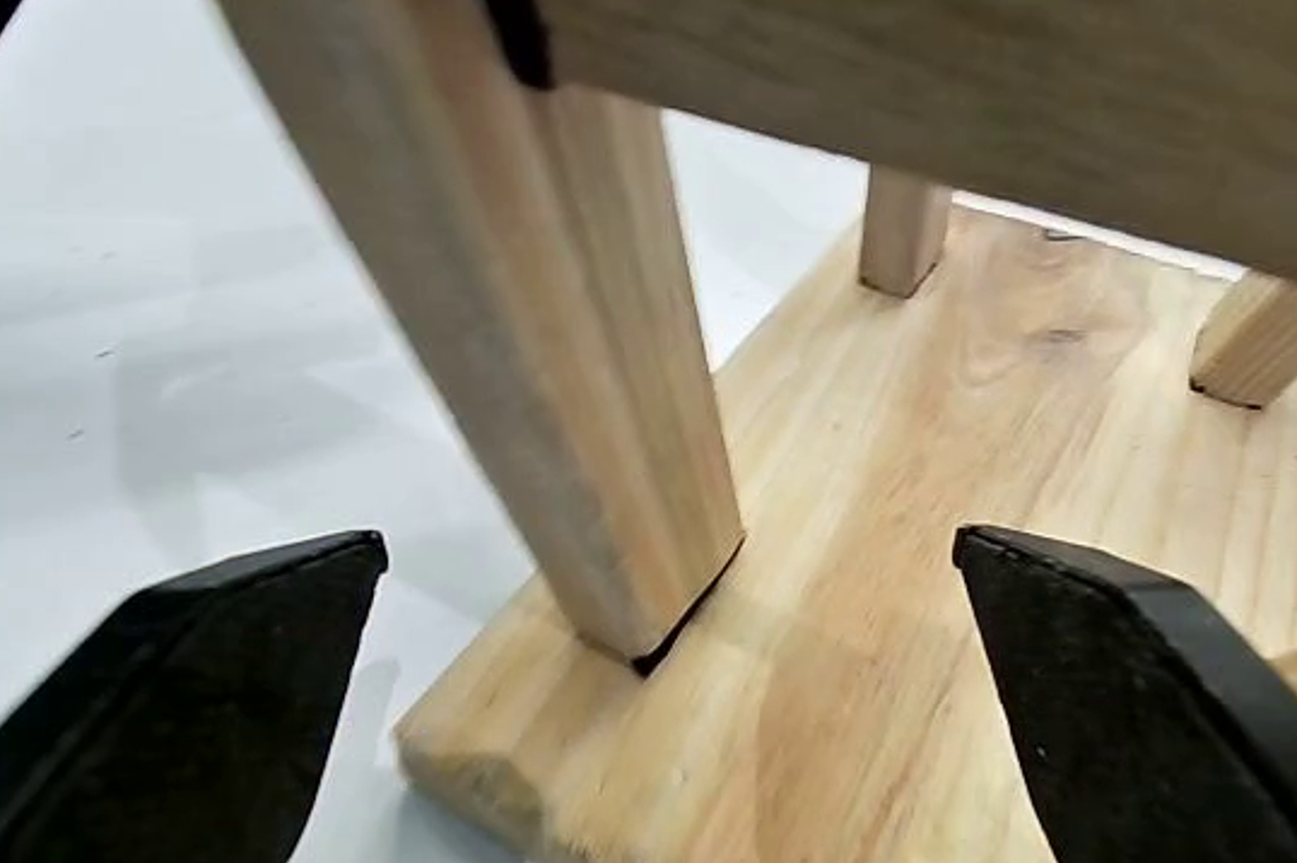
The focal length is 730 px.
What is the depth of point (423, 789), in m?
0.143
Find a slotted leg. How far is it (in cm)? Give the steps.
Location: (905, 206)
Opposite edges: (864, 226), (942, 242)
Size in pixels = sqrt((942 - 864)^2 + (242 - 226)^2) = 80 px
Physical size: about 2.4 cm
Distance from the camera = focal length * physical size / size in pixels = 730 * 2.4 / 80 = 21.9 cm
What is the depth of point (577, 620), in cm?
13.9
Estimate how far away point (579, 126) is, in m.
0.075
